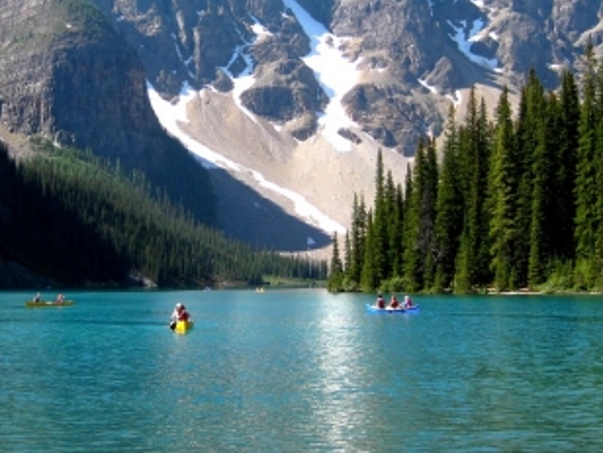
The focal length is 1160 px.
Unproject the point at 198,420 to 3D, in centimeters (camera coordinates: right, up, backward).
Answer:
(-327, -614, -3716)

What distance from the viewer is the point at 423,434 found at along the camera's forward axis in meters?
34.2

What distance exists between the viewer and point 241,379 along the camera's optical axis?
164 ft

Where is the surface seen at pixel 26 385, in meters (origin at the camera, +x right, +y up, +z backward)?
(-10.95, -6.32, -46.13)

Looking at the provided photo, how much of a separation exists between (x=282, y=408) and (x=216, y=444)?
7606 millimetres

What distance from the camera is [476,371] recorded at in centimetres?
5123

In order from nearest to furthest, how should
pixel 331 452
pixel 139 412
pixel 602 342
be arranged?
pixel 331 452 → pixel 139 412 → pixel 602 342

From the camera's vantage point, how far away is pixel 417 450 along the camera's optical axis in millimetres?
31665

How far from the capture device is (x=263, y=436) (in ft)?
112

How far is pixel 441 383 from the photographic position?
154ft

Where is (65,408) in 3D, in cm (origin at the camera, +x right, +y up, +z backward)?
(-796, -615, -3923)

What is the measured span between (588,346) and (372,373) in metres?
15.6

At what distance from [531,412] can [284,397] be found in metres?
9.44

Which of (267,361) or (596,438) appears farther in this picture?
(267,361)

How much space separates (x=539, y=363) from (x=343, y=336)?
2651cm

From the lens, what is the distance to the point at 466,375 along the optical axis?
163ft

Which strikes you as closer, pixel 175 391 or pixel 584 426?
pixel 584 426

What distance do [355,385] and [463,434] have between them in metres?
13.4

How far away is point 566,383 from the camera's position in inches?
1829

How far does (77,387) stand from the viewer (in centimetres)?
4587

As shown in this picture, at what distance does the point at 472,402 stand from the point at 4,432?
16073 mm

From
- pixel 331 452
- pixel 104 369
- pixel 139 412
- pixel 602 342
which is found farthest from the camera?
pixel 602 342

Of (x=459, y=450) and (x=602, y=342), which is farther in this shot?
(x=602, y=342)
